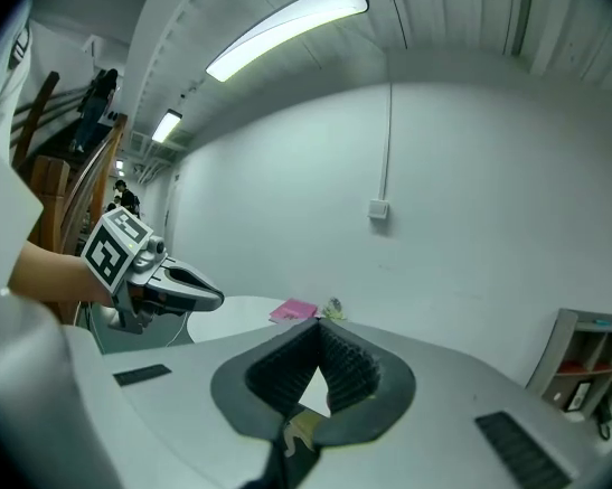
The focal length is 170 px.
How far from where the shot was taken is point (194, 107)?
1.607 meters

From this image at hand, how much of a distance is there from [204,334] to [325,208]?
2.599ft

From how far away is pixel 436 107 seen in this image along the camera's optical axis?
56.5 centimetres

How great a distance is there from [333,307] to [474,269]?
0.679 metres

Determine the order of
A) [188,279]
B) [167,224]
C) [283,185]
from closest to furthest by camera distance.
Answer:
[188,279], [283,185], [167,224]

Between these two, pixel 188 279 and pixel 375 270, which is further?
pixel 375 270

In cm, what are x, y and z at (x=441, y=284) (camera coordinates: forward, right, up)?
(58.6, 57.3, -18.3)

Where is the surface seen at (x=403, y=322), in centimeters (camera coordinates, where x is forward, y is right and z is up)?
(66.7, 43.6, -36.8)

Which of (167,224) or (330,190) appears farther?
(167,224)

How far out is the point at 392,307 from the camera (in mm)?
701

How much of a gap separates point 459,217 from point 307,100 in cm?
126.9

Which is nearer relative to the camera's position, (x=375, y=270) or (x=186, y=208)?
(x=375, y=270)

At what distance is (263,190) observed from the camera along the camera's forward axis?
1.189 meters

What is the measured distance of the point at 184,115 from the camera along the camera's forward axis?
1.754 m

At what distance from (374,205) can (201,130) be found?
9.519 ft

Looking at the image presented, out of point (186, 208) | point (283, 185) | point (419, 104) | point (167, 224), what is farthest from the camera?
point (167, 224)

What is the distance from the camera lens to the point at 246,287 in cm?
125.4

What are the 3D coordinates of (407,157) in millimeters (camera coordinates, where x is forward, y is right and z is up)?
(670, 488, 423)

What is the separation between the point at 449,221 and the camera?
1.878 feet

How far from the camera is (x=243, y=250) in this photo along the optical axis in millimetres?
1281

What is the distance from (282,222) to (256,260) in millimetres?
344

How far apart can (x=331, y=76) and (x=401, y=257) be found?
1.368 metres

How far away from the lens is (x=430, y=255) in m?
0.618
